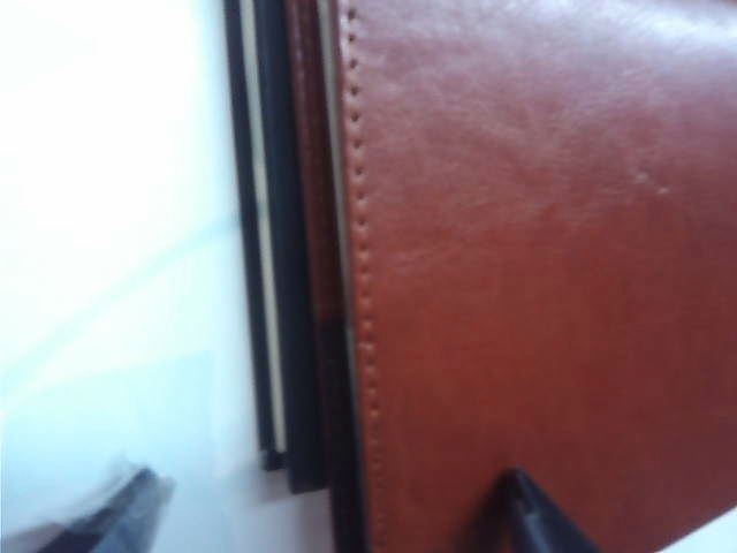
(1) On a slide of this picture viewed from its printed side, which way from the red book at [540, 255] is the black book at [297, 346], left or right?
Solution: left
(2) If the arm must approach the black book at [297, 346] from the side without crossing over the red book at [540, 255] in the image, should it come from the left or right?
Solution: left
